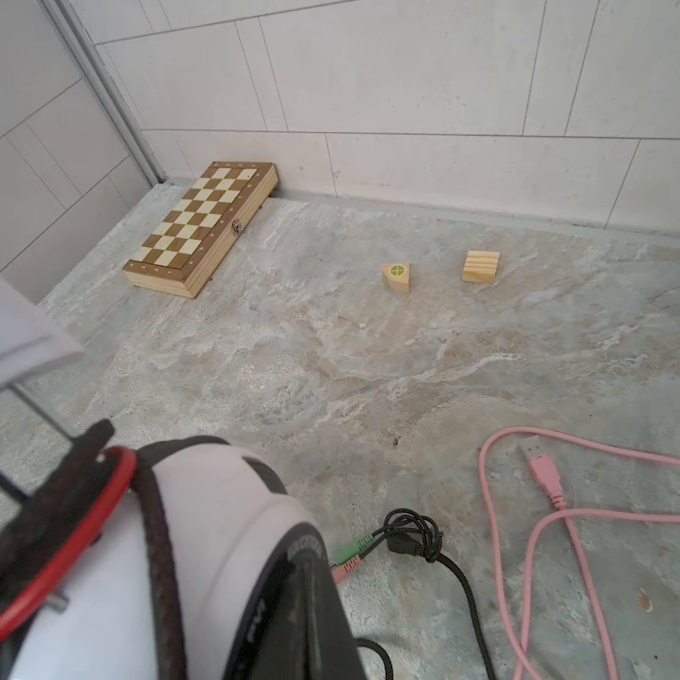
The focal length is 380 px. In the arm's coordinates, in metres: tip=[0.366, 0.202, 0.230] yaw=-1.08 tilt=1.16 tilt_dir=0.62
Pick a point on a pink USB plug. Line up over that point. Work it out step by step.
Pink USB plug: pixel (543, 473)
Where the gripper would land: (385, 652)
Offset right in the picture ≈ 0.130 m
Offset up in the picture ≈ 0.096 m
Picture right, in the arm's axes = (cos(yaw), sin(yaw)) = (cos(-1.08), sin(-1.08)) = (0.471, -0.882)
Picture up, in the arm's axes = (-sin(yaw), cos(yaw)) = (0.882, 0.471)
Move = offset right × picture right + offset up × picture up = 0.130 × (0.471, -0.882) + 0.096 × (0.882, 0.471) = (0.146, -0.069) m
Goal = tip + move = (0.366, 0.202) + (0.146, -0.069) = (0.512, 0.133) m
Length of the move = √(0.146² + (-0.069)²) = 0.161 m
Lined up before moving (within 0.02 m)? 0.161 ≥ 0.02, so no
